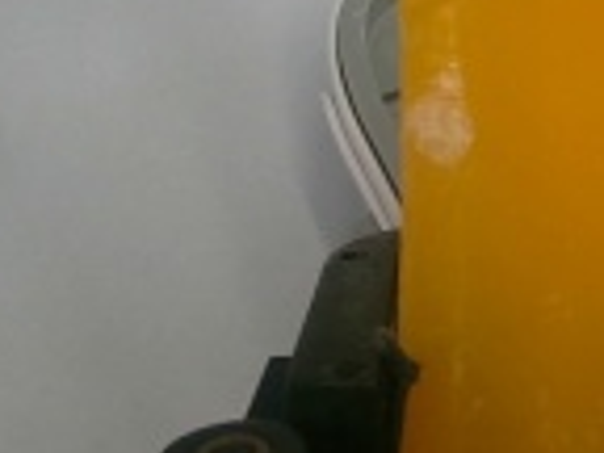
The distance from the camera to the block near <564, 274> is 0.080 metres.
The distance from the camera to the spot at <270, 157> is 0.249 metres.
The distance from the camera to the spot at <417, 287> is 0.084 metres.
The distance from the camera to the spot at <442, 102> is 0.085 metres.
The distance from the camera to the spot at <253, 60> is 0.256 metres.
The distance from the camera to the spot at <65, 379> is 0.242 metres.
